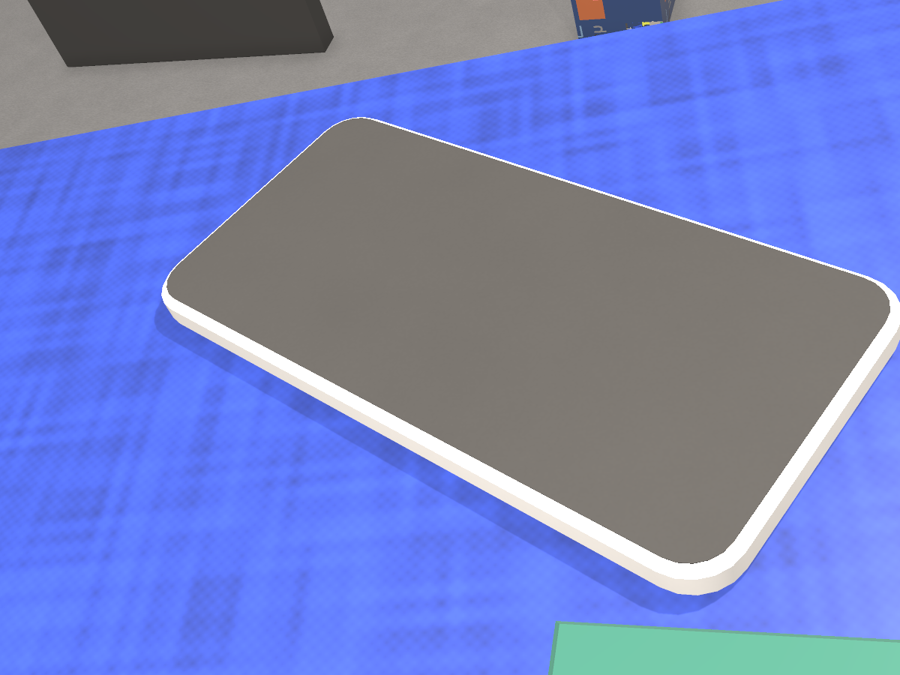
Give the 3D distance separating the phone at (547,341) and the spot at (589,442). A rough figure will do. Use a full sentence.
The estimated distance from the spot at (589,442) to the phone at (547,341) is 3 cm.
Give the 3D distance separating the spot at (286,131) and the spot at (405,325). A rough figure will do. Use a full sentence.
The estimated distance from the spot at (405,325) to the spot at (286,131) is 10 cm.
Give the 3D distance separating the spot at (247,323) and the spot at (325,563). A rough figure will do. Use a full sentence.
The estimated distance from the spot at (325,563) to the spot at (247,323) is 6 cm.
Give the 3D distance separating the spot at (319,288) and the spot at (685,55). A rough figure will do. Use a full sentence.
The estimated distance from the spot at (685,55) to the spot at (319,288) is 11 cm.
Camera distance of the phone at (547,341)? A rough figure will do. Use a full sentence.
The distance from the camera to the phone at (547,341) comes out to 22 cm.
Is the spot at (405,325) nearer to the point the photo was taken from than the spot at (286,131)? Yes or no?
yes
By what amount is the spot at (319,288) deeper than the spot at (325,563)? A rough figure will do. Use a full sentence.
Behind the spot at (325,563), at a greater camera distance, sits the spot at (319,288), by 4 cm.
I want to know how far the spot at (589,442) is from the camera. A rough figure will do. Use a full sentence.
The estimated depth of the spot at (589,442) from the camera is 20 cm.
